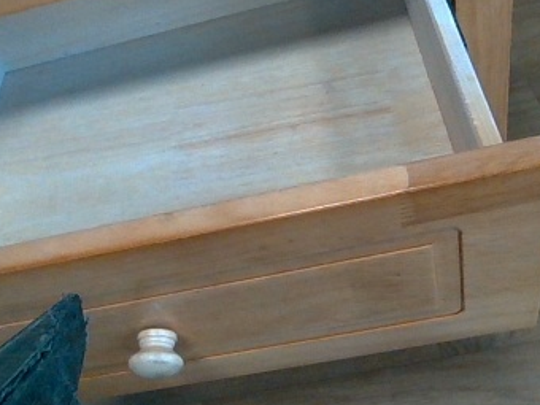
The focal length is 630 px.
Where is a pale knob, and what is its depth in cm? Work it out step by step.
Position in the image: (156, 354)
Edge pixels: (156, 327), (156, 378)
Size in pixels = 378 − 327 = 51 px
True size ≈ 2.2 cm
Depth = focal length × true size / size in pixels = 630 × 2.2 / 51 = 27.2 cm
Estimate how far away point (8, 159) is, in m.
0.455
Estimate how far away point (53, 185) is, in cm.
42.9
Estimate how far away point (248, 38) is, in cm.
47.5
